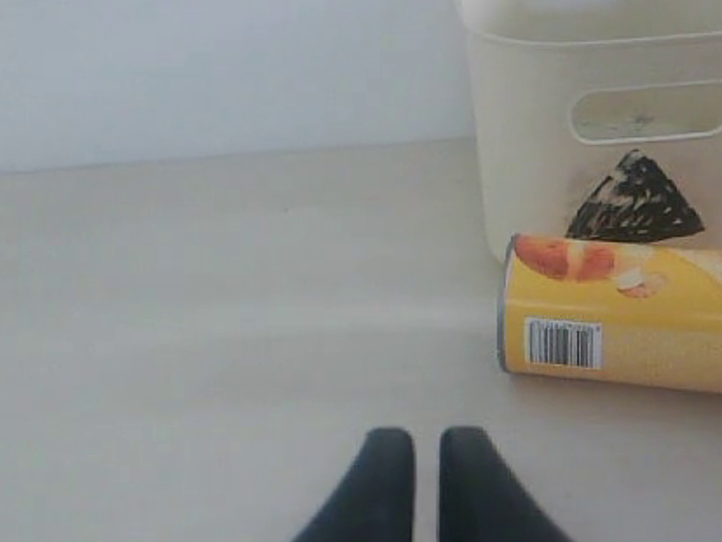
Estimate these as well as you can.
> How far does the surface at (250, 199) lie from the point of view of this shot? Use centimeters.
64.1 cm
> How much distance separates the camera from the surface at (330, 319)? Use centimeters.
49.8 cm
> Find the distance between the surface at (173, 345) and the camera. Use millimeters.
494 mm
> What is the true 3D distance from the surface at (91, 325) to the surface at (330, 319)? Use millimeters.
142 mm
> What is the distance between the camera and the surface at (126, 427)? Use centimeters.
43.8 cm
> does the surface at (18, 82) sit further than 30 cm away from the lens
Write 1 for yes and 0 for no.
1
